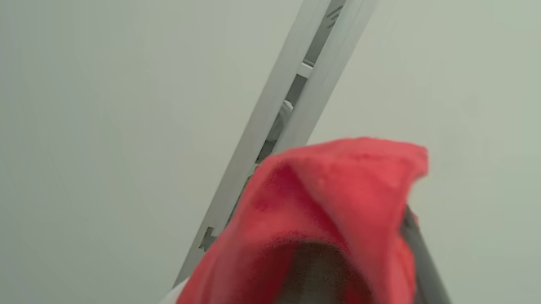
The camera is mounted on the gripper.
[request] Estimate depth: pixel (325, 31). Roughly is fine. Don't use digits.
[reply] fifty-two centimetres
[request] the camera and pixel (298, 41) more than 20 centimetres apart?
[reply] yep
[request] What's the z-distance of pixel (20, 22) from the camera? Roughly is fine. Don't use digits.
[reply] forty-six centimetres
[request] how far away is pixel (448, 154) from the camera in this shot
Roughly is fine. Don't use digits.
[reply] sixty-two centimetres
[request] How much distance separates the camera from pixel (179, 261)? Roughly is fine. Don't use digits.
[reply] sixty-one centimetres
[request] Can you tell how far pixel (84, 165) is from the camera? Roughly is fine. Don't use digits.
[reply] fifty-four centimetres
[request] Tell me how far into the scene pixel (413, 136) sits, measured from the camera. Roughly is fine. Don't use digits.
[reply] fifty-nine centimetres
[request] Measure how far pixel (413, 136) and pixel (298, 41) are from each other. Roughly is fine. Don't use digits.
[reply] twenty-three centimetres
